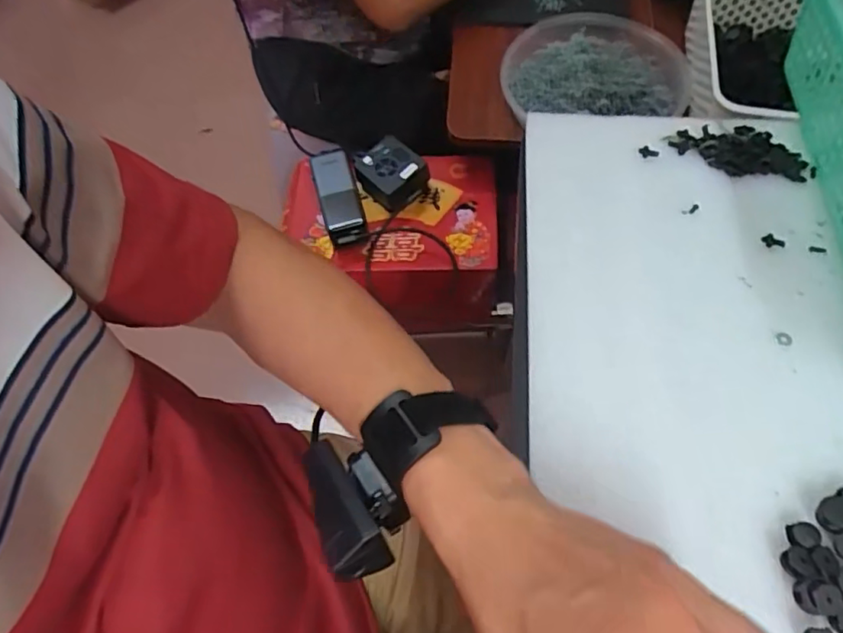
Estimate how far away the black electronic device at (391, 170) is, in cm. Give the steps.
Opposite edges: (374, 145), (413, 201)
Real size ≈ 9.1 cm
Size in pixels = √((413 − 374)² + (201 − 145)²) = 68 px
Focal length ≈ 580 px
Depth = focal length × real size ÷ size in pixels = 580 × 9.1 ÷ 68 = 77.6 cm
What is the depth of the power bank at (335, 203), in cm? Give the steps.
Opposite edges: (326, 151), (351, 244)
Real size ≈ 12.8 cm
Size in pixels = √((351 − 326)² + (244 − 151)²) = 96 px
Depth = focal length × real size ÷ size in pixels = 580 × 12.8 ÷ 96 = 77.3 cm
